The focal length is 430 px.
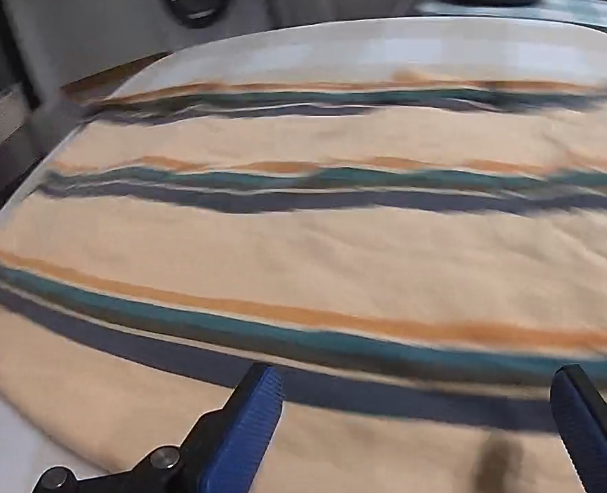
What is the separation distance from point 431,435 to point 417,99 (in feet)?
0.804

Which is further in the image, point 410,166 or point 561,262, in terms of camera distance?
point 410,166

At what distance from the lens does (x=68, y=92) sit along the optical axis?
116.60 inches

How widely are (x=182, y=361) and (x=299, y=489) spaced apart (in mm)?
78

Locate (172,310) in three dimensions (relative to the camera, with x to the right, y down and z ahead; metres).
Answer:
(-0.066, 0.030, 0.202)

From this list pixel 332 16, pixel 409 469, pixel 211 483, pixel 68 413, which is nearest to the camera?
pixel 211 483

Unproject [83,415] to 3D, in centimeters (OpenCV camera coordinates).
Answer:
(-11.0, 7.6, 17.2)

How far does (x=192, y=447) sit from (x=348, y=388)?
0.263 ft

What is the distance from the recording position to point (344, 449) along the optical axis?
0.435 feet

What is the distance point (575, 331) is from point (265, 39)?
52.9cm

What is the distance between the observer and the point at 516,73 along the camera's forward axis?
1.046 ft

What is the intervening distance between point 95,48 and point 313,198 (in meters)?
3.137

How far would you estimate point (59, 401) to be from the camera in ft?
0.596

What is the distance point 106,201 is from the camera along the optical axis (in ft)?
0.992

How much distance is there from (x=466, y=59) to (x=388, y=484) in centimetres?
36.4

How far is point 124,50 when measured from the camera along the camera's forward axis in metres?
2.496

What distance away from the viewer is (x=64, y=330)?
214mm

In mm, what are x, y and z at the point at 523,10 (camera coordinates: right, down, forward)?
(463, -553, 762)

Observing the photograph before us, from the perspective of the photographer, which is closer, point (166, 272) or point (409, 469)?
point (409, 469)

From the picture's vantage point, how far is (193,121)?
1.167ft

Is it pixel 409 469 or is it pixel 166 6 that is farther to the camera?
pixel 166 6

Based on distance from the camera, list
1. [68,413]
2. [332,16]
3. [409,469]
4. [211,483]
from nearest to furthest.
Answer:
[211,483] < [409,469] < [68,413] < [332,16]

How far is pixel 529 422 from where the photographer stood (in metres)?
0.118
